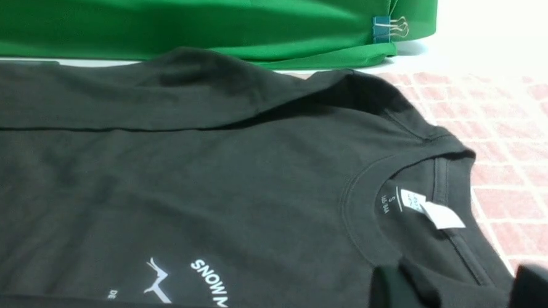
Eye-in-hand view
line length the spot at pixel (111, 210) to the spot at pixel (221, 147) (centimetres) ... 12
range to the spot at pixel (362, 110) (centimetres) ... 54
the spot at pixel (324, 127) → the spot at pixel (283, 241) length (centimetres) ... 16
the spot at pixel (111, 210) depth (from camera) (centimetres) ... 41
